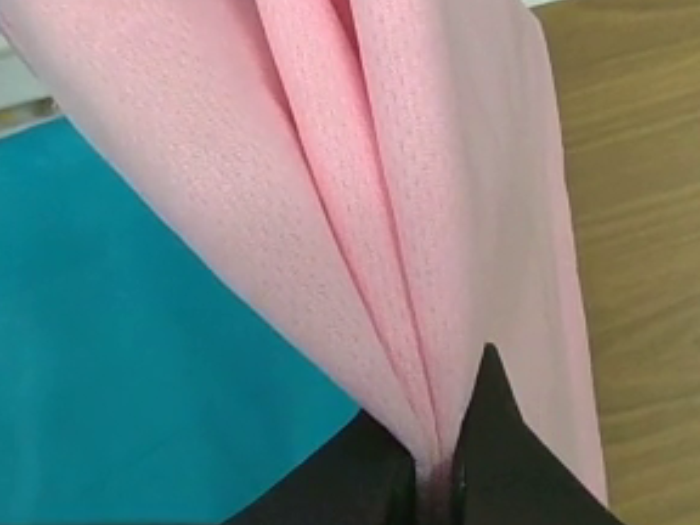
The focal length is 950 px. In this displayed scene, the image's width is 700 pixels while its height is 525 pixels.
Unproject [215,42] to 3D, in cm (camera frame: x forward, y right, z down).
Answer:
(10.7, -1.5, -2.4)

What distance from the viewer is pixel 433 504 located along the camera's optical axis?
0.279 feet

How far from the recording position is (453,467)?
0.095m

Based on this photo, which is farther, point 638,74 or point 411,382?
point 638,74

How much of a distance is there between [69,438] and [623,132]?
22.6 centimetres

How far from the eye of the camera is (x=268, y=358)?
1.112 ft

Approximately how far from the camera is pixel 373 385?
103 millimetres

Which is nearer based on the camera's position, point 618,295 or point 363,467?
point 363,467

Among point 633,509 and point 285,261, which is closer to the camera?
point 285,261

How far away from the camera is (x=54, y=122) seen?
14.58 inches

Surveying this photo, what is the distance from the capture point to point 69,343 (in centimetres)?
35.2

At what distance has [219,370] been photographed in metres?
0.341

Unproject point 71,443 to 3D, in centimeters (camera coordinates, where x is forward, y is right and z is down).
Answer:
(34.5, -9.4, 6.2)

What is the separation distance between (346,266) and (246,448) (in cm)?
24.1

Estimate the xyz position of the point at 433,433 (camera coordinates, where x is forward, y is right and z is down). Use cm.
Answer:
(10.1, 0.9, 1.8)

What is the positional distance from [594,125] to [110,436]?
0.676 ft

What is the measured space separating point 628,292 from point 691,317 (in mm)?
25

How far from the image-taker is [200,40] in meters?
0.107

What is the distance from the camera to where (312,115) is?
106 millimetres

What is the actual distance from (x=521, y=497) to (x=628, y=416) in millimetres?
266
